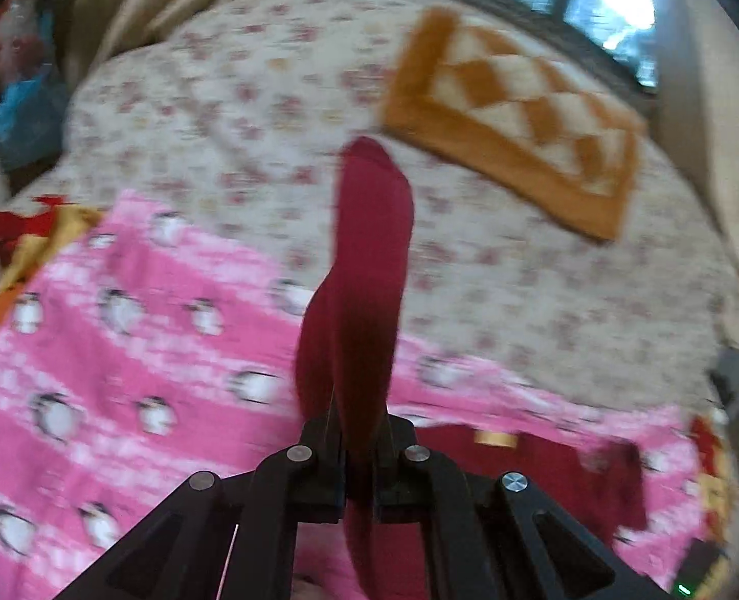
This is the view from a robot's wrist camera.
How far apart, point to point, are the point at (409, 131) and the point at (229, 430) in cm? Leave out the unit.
37.4
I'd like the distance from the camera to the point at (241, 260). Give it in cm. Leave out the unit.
32.5
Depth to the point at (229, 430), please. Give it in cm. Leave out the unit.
26.3
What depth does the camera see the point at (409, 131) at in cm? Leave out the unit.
32.7
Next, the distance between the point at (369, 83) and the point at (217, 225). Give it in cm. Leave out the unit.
24.8
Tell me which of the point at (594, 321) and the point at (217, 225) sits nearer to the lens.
point at (217, 225)
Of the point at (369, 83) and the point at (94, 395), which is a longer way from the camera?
point at (369, 83)
